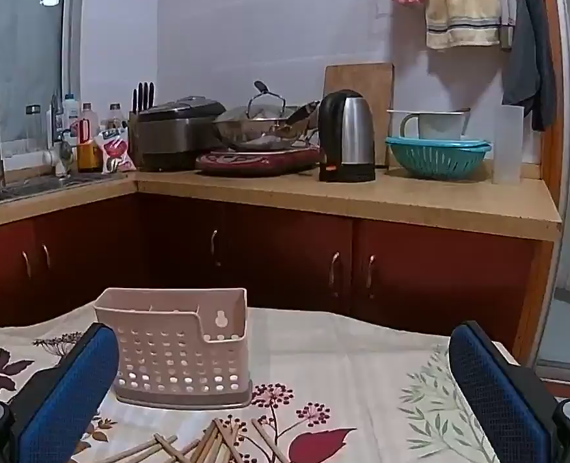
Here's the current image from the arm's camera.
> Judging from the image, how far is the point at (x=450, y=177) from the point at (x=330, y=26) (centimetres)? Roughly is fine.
About 73 centimetres.
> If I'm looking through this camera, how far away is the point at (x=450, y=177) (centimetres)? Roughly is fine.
About 100 centimetres.
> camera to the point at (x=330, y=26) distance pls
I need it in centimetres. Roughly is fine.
About 132 centimetres.
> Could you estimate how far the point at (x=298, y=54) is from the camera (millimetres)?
About 1417 millimetres.
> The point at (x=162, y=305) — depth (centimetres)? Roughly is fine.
About 50 centimetres.
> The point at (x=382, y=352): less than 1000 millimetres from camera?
Yes.
